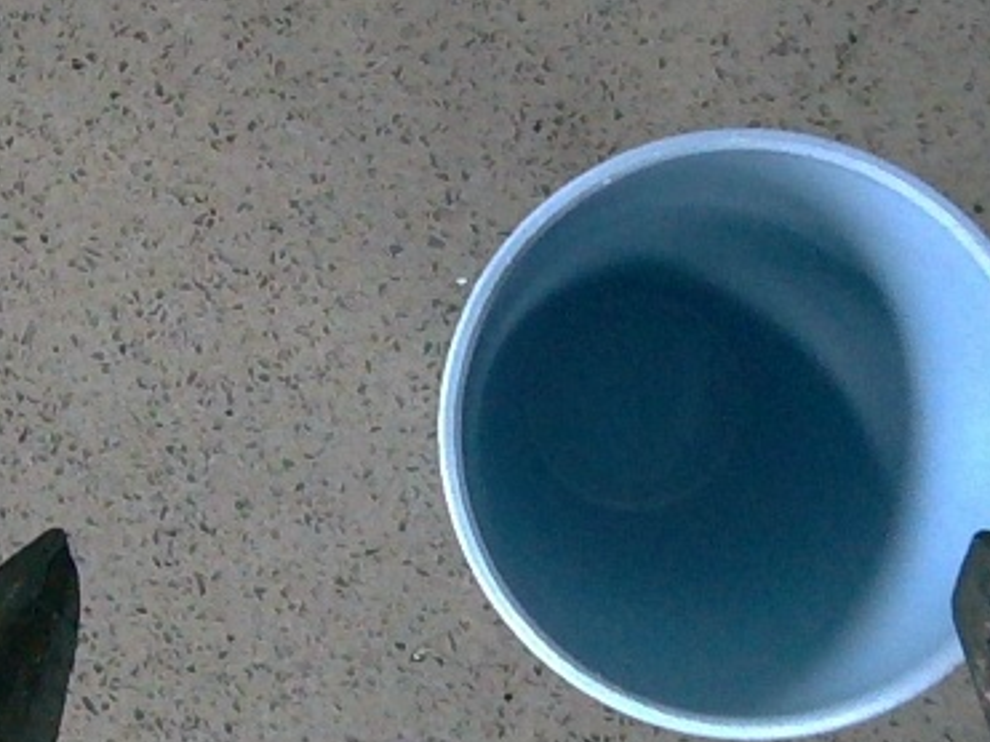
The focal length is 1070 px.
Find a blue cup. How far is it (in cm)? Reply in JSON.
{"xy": [748, 377], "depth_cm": 23.5}
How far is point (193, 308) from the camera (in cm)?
24.9
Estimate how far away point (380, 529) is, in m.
0.24
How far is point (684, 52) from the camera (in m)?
0.25
